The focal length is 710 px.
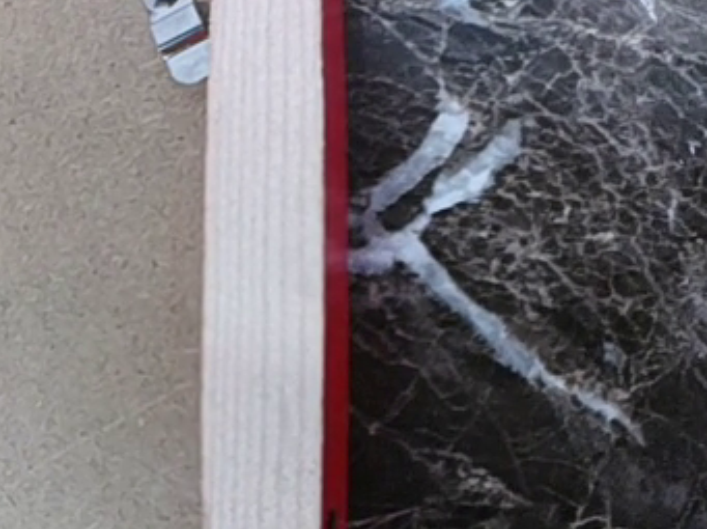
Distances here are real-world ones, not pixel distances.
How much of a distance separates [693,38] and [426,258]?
2.29 inches

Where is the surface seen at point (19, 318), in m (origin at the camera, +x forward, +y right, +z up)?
(0.104, -0.053, -0.008)

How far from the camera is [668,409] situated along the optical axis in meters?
0.096

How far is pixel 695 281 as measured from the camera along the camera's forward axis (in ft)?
0.323

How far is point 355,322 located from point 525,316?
0.083 feet

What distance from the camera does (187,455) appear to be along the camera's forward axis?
0.319 feet

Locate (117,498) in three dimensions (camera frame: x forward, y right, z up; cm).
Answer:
(9.7, -3.5, -3.5)

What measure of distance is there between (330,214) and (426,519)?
0.046m

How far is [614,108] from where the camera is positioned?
4.12 inches

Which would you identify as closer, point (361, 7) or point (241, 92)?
point (241, 92)

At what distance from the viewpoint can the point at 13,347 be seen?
0.103 meters

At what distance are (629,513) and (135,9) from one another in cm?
11.1

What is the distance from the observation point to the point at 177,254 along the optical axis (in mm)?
103

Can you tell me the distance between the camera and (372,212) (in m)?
0.108

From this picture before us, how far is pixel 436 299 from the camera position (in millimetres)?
104

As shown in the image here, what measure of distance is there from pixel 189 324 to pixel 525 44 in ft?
0.223

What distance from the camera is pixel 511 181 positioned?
0.105 metres

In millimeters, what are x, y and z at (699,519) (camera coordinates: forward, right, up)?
(93, 53, -36)

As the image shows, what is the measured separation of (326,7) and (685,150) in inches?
2.28
